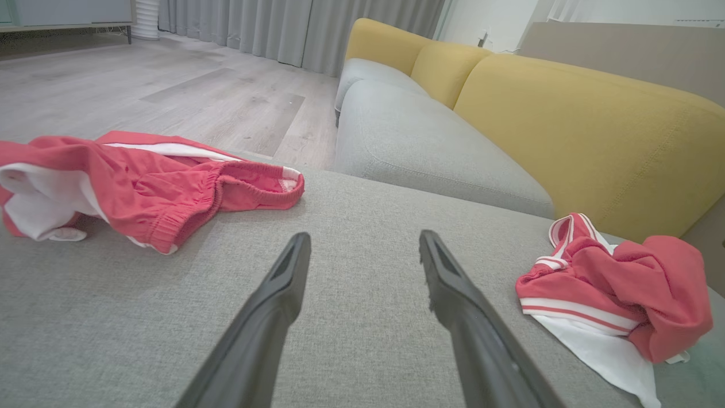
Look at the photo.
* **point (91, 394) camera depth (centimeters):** 13
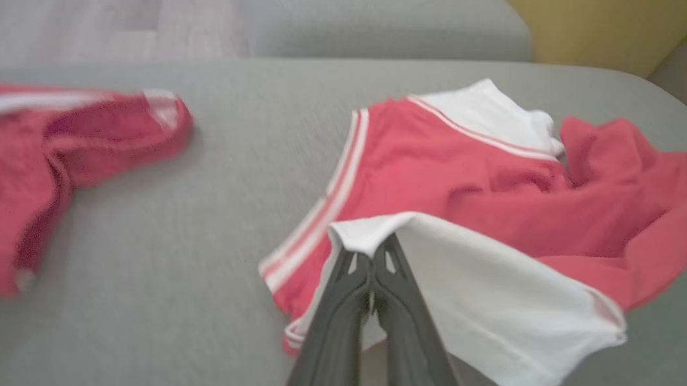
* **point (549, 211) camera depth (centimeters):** 20
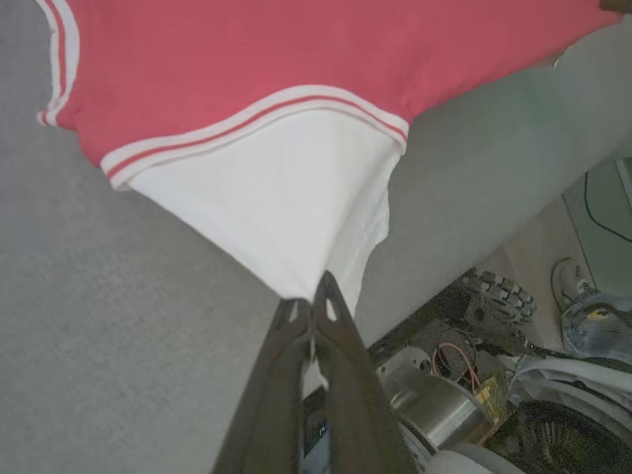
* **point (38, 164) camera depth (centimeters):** 19
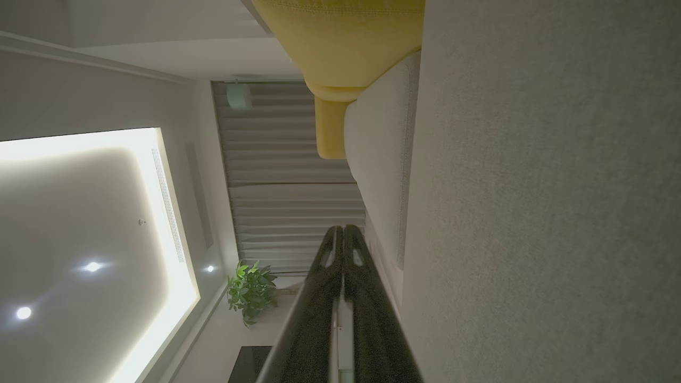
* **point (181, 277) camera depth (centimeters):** 327
